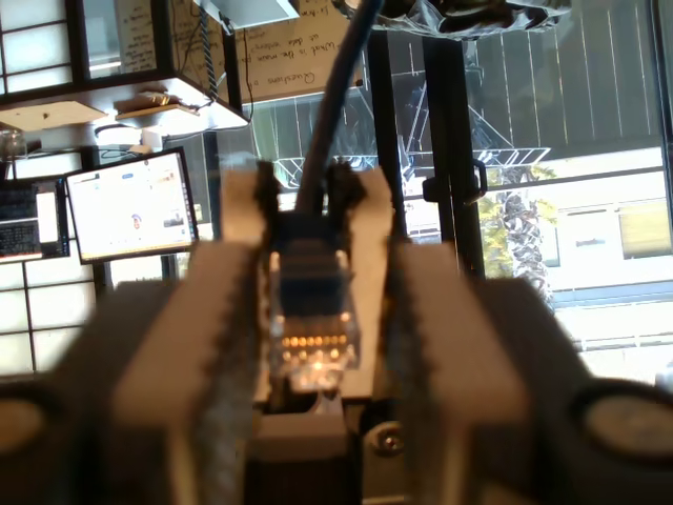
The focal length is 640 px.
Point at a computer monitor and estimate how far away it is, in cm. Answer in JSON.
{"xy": [131, 205], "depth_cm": 198.5}
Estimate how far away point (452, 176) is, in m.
2.399
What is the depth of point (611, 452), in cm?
6.5
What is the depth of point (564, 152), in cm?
305.0
